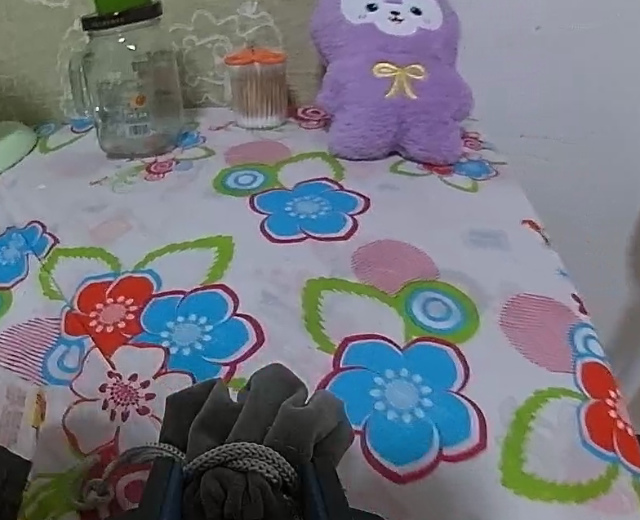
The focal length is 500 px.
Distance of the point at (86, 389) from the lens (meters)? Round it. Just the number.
0.22
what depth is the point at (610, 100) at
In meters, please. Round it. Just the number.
0.53
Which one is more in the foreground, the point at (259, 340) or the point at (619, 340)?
point at (259, 340)
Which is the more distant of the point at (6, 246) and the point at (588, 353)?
point at (6, 246)
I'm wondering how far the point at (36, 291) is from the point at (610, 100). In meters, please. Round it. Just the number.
0.64
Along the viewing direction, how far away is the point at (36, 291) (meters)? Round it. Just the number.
0.28
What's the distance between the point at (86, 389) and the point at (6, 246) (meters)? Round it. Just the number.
0.18
